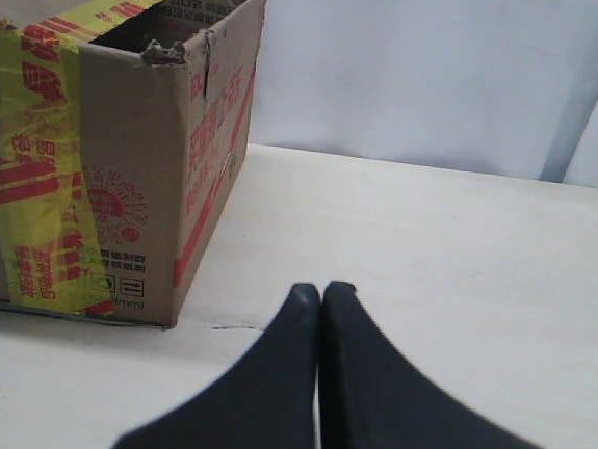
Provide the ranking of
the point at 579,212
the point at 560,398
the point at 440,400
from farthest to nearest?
the point at 579,212
the point at 560,398
the point at 440,400

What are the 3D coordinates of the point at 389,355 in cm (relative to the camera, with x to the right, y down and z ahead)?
(1.5, 2.1, 8.5)

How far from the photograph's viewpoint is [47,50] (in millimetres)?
278

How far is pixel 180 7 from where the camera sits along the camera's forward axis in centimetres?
54.5

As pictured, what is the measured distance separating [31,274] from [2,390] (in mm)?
77

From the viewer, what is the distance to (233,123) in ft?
1.619

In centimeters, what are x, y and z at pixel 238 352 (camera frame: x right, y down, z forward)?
(-4.4, 9.3, 37.8)

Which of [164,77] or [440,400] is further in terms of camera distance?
[164,77]

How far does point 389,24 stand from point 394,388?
0.600 meters

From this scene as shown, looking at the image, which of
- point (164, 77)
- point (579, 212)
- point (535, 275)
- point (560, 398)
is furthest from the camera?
point (579, 212)

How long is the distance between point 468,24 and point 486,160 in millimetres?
182

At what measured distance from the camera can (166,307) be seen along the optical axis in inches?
15.04

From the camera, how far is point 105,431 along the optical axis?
12.52 inches

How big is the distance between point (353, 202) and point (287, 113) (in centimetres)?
16.8

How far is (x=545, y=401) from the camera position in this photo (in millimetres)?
370

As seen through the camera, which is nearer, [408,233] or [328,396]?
[328,396]

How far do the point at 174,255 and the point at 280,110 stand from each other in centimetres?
36.1

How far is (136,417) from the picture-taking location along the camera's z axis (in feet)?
1.076

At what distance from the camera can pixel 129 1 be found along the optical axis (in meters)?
0.470

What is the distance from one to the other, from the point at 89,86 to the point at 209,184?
0.488ft

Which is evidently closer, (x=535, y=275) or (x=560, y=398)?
(x=560, y=398)

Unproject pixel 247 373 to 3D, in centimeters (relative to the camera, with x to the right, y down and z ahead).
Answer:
(-0.8, 2.2, 7.8)

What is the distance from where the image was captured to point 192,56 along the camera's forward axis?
0.301m
